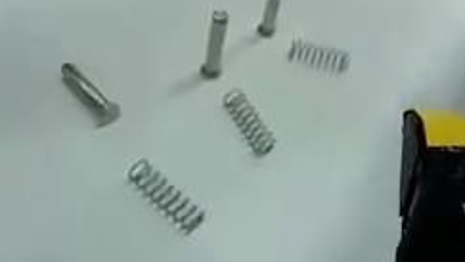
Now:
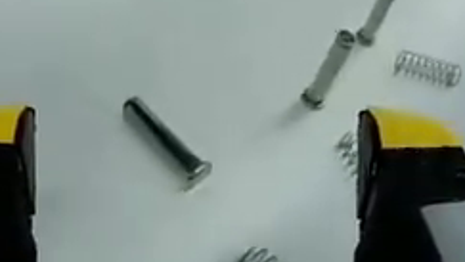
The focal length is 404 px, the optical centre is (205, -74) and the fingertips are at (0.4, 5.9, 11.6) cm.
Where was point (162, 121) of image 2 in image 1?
[87, 79]
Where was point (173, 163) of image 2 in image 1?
[92, 107]
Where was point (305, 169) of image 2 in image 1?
[197, 120]
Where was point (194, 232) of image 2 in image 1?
[103, 156]
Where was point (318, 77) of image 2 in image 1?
[208, 54]
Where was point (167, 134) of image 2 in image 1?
[89, 87]
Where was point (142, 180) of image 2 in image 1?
[69, 123]
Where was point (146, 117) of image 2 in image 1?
[76, 75]
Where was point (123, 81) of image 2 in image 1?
[64, 55]
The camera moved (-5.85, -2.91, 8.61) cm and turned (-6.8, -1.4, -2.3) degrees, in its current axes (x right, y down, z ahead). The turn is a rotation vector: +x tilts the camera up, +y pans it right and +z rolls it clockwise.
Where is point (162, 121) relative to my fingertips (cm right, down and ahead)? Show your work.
Same point in image 1: (87, 79)
Lens distortion: significant, but it mostly cancels in the depth
Corrected for the turn = (87, 79) rotated by (6.8, 1.4, 2.3) degrees = (97, 21)
Parallax in y = 21 - 121 = -100 px
Pixels from centre = 21 - (-74) = 95 px
Depth = (focal length * move down - pixels from centre * move ahead) / parallax = (404 * (-2.91) - 95 * 8.61) / (-100) = (-1175.64 - 817.95) / (-100) = -1993.59 / (-100) = 19.9 cm
Right of the camera ≈ -2.3 cm
Down from the camera ≈ 10.5 cm
From the fingertips = (right, down, depth) - fingertips = (-2.3, 10.5, 19.9) - (0.4, 5.9, 11.6) = (-2.7, 4.6, 8.3) cm
Between the fingers? no
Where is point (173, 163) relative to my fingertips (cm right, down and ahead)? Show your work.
Same point in image 1: (92, 107)
Lens distortion: significant, but it mostly cancels in the depth
Corrected for the turn = (92, 107) rotated by (6.8, 1.4, 2.3) degrees = (101, 47)
Parallax in y = 47 - 163 = -116 px
Pixels from centre = 47 - (-74) = 121 px
Depth = (focal length * move down - pixels from centre * move ahead) / parallax = (404 * (-2.91) - 121 * 8.61) / (-116) = (-1175.64 - 1041.81) / (-116) = -2217.45 / (-116) = 19.1 cm
Right of the camera ≈ -1.7 cm
Down from the camera ≈ 12.8 cm
From the fingertips = (right, down, depth) - fingertips = (-1.7, 12.8, 19.1) - (0.4, 5.9, 11.6) = (-2.1, 6.9, 7.5) cm
Between the fingers? no
